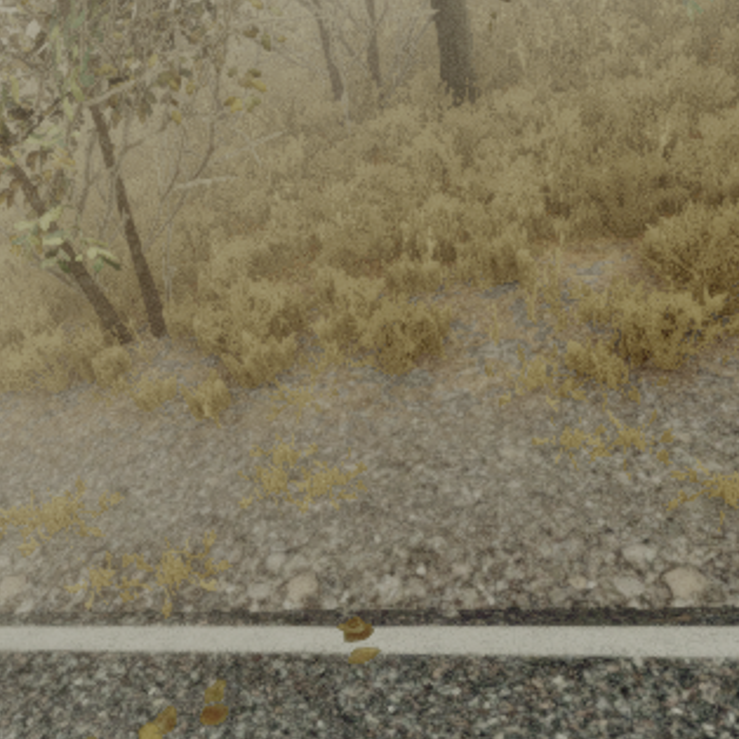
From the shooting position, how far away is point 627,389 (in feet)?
17.1

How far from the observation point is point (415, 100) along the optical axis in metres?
9.11

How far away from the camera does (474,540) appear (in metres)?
4.43

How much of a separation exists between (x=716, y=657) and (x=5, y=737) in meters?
3.48

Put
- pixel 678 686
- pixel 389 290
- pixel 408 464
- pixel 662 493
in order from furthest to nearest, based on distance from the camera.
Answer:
pixel 389 290
pixel 408 464
pixel 662 493
pixel 678 686

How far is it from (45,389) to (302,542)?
3.22 m

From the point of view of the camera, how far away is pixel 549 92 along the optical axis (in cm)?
900

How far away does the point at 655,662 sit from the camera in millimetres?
3552

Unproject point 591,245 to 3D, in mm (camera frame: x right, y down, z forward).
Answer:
(1847, -1038, 6842)

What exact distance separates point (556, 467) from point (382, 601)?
1.40 m

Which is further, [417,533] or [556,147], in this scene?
[556,147]

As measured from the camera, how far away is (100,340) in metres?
6.47

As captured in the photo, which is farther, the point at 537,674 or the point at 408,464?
the point at 408,464

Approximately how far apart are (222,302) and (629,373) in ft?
10.8

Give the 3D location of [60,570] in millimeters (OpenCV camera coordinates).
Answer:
(-2060, 1340, 4703)

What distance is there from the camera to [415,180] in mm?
8054

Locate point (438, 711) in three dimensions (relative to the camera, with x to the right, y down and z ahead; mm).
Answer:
(301, 1583, 3476)

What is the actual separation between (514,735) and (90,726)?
2084 millimetres

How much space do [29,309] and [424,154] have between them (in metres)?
4.32

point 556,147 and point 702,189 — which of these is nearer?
point 702,189

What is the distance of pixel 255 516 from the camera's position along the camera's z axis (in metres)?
4.84

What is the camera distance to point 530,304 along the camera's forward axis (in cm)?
588

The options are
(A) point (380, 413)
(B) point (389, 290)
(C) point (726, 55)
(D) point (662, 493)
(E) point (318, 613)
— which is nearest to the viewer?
(E) point (318, 613)
